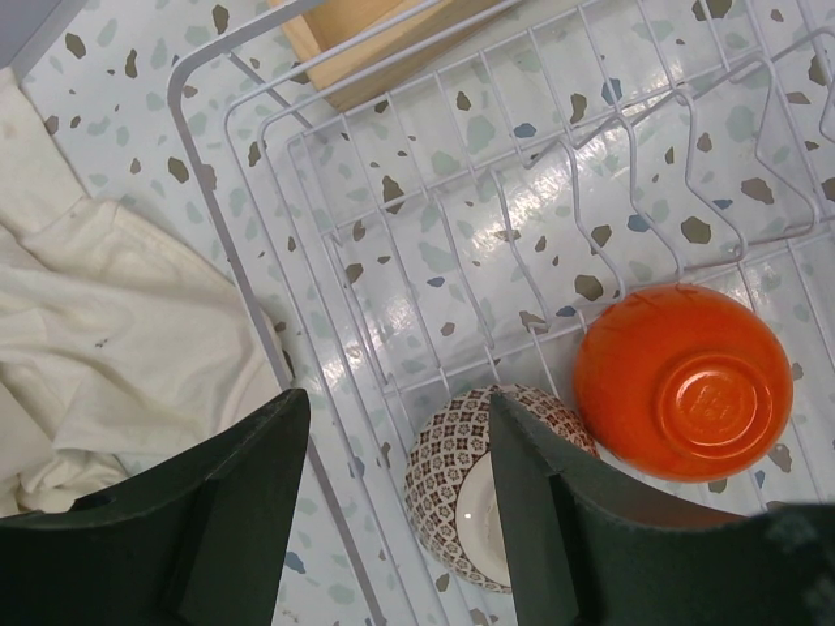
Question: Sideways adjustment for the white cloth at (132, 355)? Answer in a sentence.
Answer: For the fingers to line up with the white cloth, the hand should shift 0.184 m left.

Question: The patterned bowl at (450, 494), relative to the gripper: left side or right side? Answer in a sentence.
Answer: With the gripper as reference, the patterned bowl at (450, 494) sits to the right.

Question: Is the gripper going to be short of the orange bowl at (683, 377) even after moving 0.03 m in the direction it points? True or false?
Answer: True

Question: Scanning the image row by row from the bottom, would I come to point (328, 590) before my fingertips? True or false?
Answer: True.

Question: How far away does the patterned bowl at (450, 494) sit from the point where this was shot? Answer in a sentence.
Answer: The patterned bowl at (450, 494) appears at a camera distance of 0.249 m.

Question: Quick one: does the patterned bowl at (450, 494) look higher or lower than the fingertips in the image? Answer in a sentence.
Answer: In the image, the patterned bowl at (450, 494) appears lower than the fingertips.

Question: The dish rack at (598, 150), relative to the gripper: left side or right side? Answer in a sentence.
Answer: Horizontally, the dish rack is offset from the gripper to the right.

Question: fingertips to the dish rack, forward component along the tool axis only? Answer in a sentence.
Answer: The forward offset of the dish rack from the gripper's fingertips along the gripper's axis is 0.202 m.

